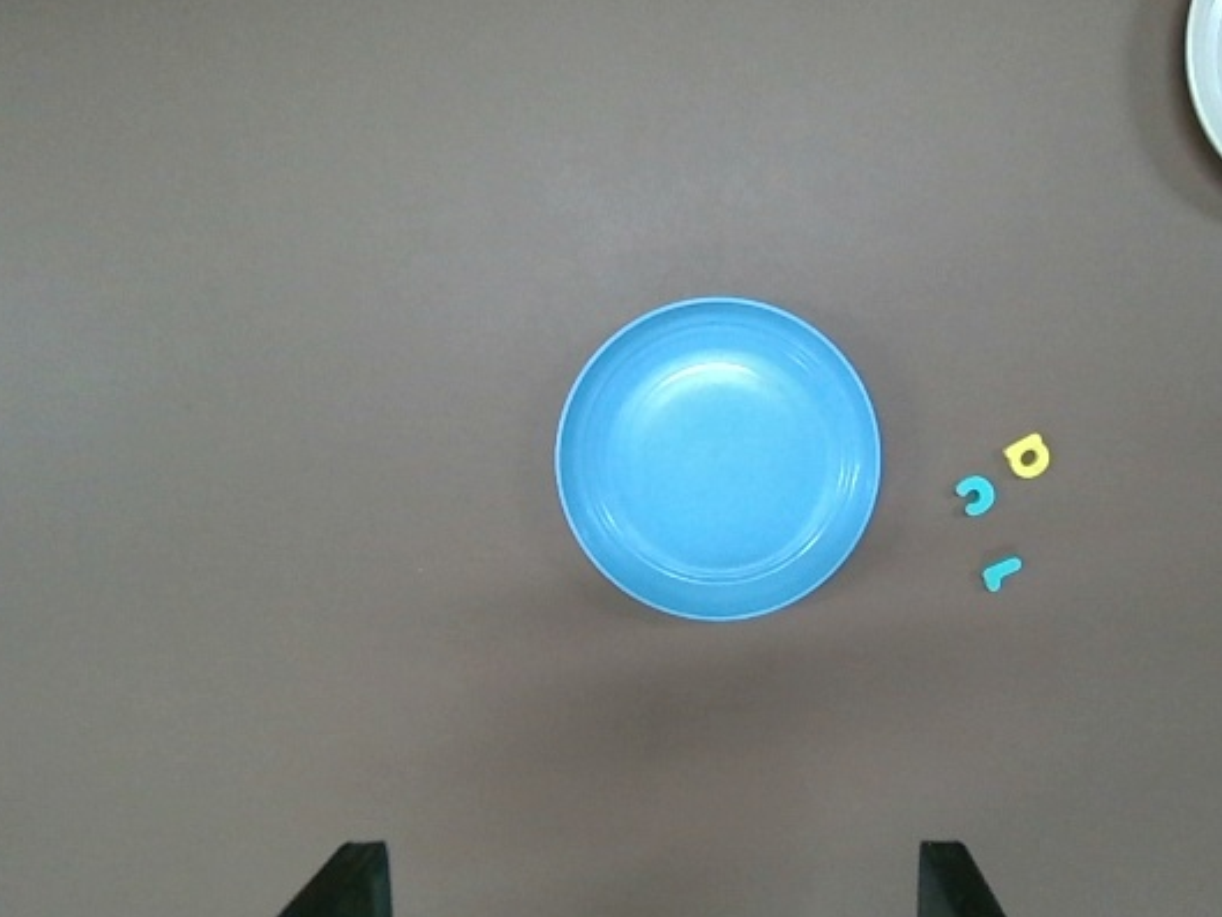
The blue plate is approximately 19.6cm in width.
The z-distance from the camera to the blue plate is 56.3cm.
